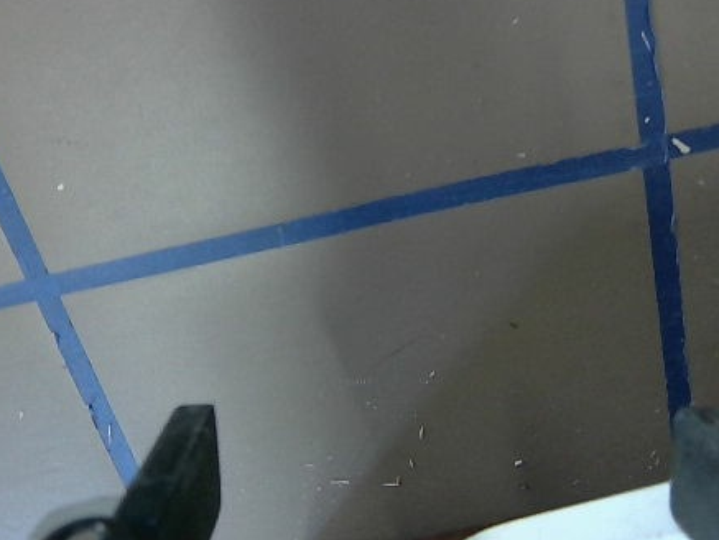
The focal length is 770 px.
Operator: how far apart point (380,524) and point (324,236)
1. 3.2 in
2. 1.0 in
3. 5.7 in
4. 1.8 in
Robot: 3
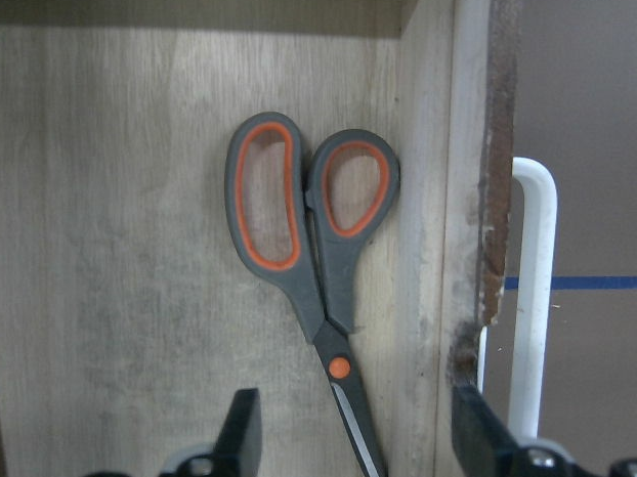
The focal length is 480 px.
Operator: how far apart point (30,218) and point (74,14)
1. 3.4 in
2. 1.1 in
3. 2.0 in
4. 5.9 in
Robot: 1
